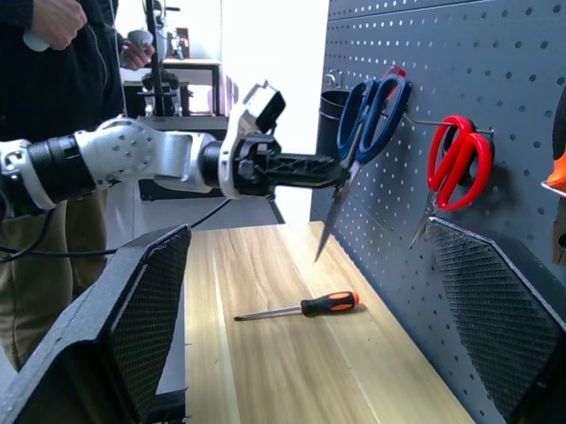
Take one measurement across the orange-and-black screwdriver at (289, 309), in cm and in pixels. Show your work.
Actual size ≈ 17.9 cm
Opposite edges: (234, 319), (358, 298)
Size in the image = √((358 − 234)² + (319 − 298)²) = 126 px
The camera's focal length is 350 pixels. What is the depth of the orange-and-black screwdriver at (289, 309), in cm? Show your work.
Distance = focal length × actual size / size in the image = 350 × 17.9 / 126 = 49.7 cm
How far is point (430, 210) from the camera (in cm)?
38.6
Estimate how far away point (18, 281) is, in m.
0.861
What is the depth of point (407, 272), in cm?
47.3
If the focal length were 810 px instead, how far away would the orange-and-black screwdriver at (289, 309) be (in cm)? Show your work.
Distance = focal length × actual size / size in the image = 810 × 17.9 / 126 = 115.1 cm
